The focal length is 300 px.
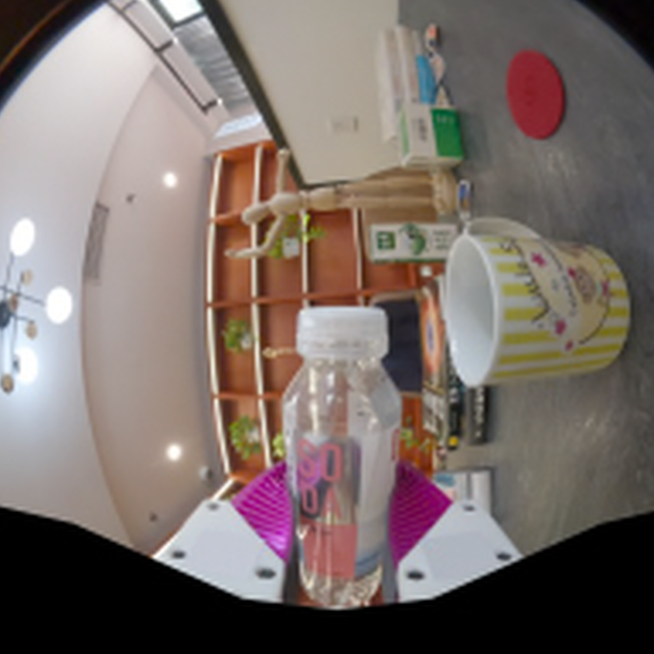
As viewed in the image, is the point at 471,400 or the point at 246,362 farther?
the point at 246,362

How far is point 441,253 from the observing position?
390 millimetres

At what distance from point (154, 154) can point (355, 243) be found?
1.89m

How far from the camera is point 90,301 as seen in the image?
135.2 centimetres

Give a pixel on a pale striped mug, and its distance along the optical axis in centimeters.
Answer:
(536,301), 9.9 centimeters

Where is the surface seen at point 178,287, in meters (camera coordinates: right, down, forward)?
(-1.232, -0.334, 2.243)

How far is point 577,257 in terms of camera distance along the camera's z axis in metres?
0.10

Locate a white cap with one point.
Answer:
(342, 332)

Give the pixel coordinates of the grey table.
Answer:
[621, 182]

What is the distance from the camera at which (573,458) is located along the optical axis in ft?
0.44

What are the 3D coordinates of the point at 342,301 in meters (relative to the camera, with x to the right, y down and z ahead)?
(0.124, -0.211, 2.434)

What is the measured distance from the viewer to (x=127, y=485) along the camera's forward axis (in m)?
1.46

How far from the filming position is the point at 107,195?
1379mm

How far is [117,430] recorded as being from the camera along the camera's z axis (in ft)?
4.90

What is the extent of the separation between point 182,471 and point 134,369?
0.98m

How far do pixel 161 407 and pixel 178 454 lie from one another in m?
0.45

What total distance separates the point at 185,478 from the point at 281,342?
58.47 inches

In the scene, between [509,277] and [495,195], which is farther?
[495,195]

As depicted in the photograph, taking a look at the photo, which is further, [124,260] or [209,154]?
[209,154]

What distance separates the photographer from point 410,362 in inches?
38.85
